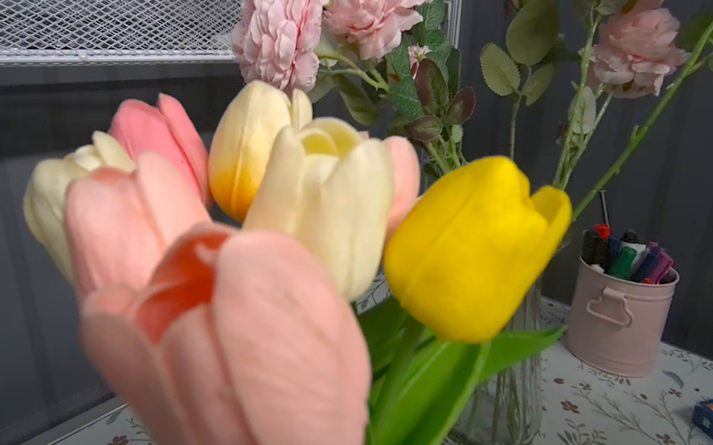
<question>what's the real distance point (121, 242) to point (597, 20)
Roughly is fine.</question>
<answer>17 inches</answer>
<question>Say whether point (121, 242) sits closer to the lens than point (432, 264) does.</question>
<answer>yes</answer>
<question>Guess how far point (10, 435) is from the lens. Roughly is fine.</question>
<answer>15 inches</answer>
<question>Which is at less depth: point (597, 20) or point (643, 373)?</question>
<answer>point (597, 20)</answer>
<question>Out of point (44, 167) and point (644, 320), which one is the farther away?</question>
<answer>point (644, 320)</answer>
